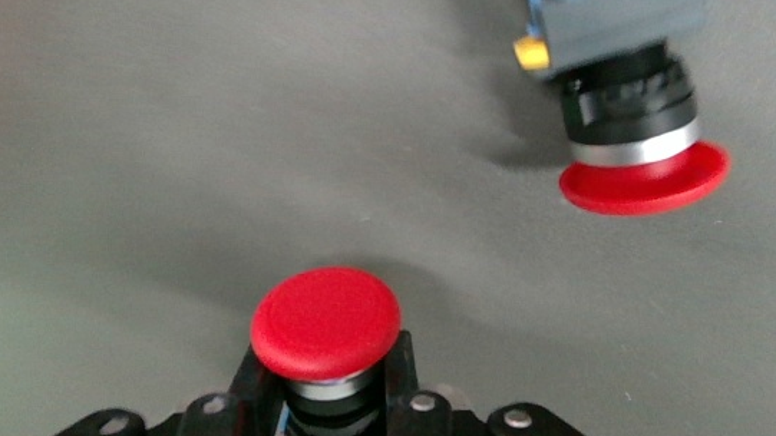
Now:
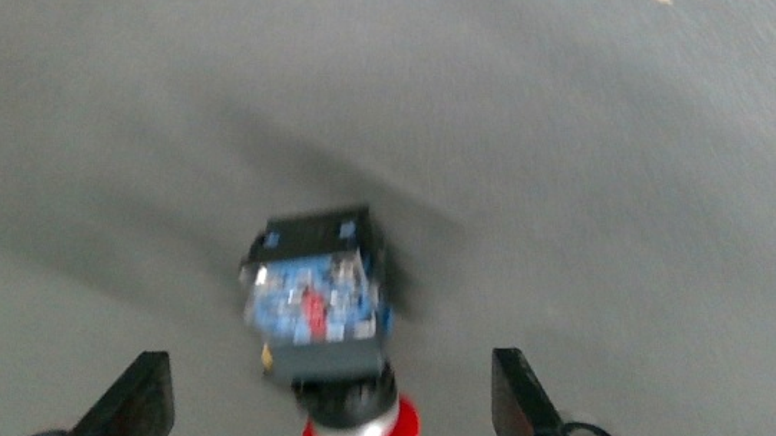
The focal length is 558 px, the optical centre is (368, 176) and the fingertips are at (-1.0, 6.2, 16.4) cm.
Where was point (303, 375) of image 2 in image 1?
[586, 54]
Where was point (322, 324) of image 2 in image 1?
out of view
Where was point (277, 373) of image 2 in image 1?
[550, 66]
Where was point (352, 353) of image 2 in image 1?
[660, 3]
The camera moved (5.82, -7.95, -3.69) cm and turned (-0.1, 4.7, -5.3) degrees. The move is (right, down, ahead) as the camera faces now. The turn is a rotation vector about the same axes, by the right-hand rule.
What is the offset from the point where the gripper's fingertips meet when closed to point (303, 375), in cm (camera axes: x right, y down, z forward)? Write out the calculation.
Match in image 1: (586, 54)
Lens distortion: small
With the camera's turn undone = (586, 54) rotated by (0.1, -4.7, 5.3) degrees = (545, 74)
Disparity in y = 74 - 375 = -301 px
Pixels from centre = 74 - 176 = -102 px
Depth = (focal length × move down - pixels from centre × move ahead) / disparity = (558 × (-7.95) - (-102) × (-3.69)) / (-301) = (-4436.1 - 376.38) / (-301) = -4812.48 / (-301) = 16.0 cm
Right of the camera = (x - centre x) × depth / focal length = (303 - 368) × 16.0 / 558 = -1.9 cm
Down from the camera = (y - centre y) × depth / focal length = (375 - 176) × 16.0 / 558 = 5.7 cm
From the fingertips = (right, down, depth) - fingertips = (-1.9, 5.7, 16.0) - (-1.0, 6.2, 16.4) = (-0.9, -0.5, -0.4) cm
Between the fingers? yes
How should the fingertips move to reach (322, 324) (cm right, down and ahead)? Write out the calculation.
Match in image 1: out of view, so can't triangulate
Estimated depth ≈ 15.1 cm
Right of the camera = (x - centre x) × depth / focal length = (322 - 368) × 15.1 / 558 = -1.2 cm
Down from the camera = (y - centre y) × depth / focal length = (324 - 176) × 15.1 / 558 = 4.0 cm
From the fingertips = (right, down, depth) - fingertips = (-1.2, 4.0, 15.1) - (-1.0, 6.2, 16.4) = (-0.2, -2.2, -1.3) cm
Between the fingers? no
